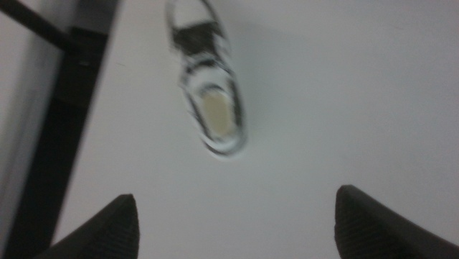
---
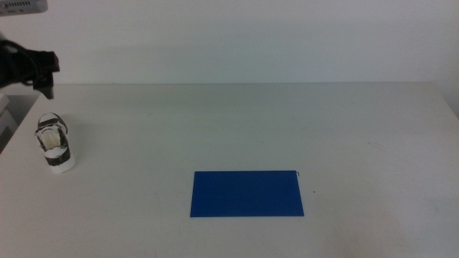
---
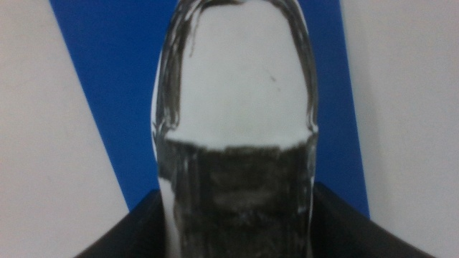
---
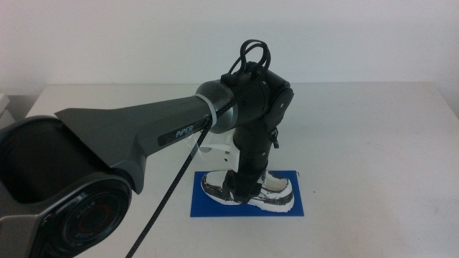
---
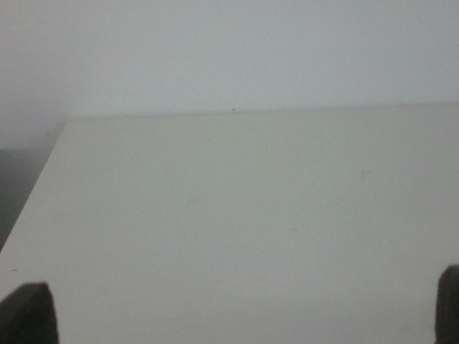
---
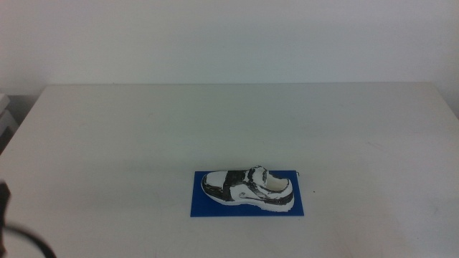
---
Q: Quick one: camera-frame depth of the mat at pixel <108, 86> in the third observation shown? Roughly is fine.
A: roughly 0.13 m
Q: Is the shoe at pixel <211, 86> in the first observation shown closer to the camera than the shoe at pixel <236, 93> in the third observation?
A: no
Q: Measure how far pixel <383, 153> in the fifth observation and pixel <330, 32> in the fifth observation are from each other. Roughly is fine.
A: roughly 0.13 m
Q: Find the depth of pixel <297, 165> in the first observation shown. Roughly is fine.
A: roughly 0.33 m
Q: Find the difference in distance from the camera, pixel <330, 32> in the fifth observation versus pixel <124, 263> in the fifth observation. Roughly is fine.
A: roughly 0.14 m
